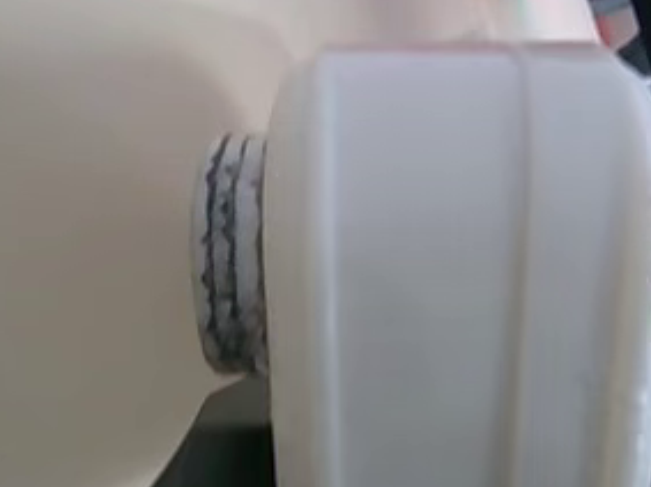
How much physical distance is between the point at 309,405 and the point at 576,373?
17 millimetres

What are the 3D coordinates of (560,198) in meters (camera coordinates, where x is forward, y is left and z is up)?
(0.058, -0.015, 0.003)

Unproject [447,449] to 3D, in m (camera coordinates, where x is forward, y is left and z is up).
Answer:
(0.057, -0.008, -0.013)

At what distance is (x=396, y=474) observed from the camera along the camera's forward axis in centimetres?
5.8

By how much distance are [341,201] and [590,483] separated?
2.4 centimetres

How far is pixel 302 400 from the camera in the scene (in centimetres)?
5.9

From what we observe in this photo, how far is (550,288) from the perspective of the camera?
57mm

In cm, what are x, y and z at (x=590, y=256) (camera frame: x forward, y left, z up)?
(5.7, -1.7, -0.1)

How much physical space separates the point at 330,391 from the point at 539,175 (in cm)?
1.9

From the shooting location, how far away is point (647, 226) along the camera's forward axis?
58 mm

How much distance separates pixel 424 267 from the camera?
0.189 feet

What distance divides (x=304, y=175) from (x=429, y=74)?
0.035 feet

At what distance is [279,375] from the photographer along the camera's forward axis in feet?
0.198

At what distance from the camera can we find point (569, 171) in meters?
0.058

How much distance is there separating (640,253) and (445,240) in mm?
13

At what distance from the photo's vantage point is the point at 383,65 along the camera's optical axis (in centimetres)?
6.2

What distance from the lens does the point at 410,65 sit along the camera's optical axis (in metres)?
0.062
